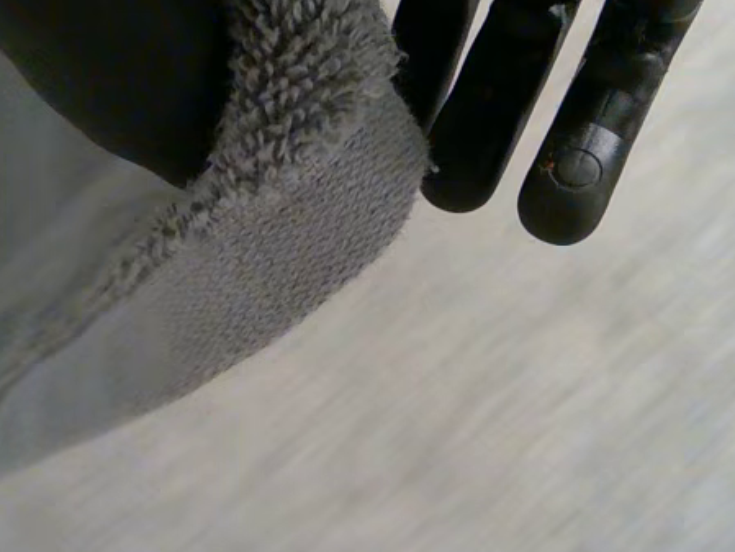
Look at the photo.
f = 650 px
**Question:** Is the surface at [719, 13] farther from the camera than the surface at [292, 341]?
A. Yes
B. No
**Answer:** A

**Question:** Is the surface at [686, 449] farther from the camera than the surface at [113, 433]?
A. No
B. Yes
**Answer:** B

**Question:** Less than 26 cm from the camera: is that where the surface at [573, 515] is?
A. No
B. Yes
**Answer:** A

**Question:** Tell me how far it is between the surface at [686, 449] and the surface at [113, 433].
A. 26.4 cm
B. 15.0 cm
C. 46.6 cm
D. 82.1 cm
**Answer:** C

**Question:** Guess how far the surface at [514, 438] is from the lens.
A. 171.6 cm
B. 307.3 cm
C. 53.5 cm
D. 95.8 cm
**Answer:** C

**Question:** How far does the surface at [549, 297] lie from the point of view of this shot?
A. 56.2 cm
B. 37.2 cm
C. 84.9 cm
**Answer:** A

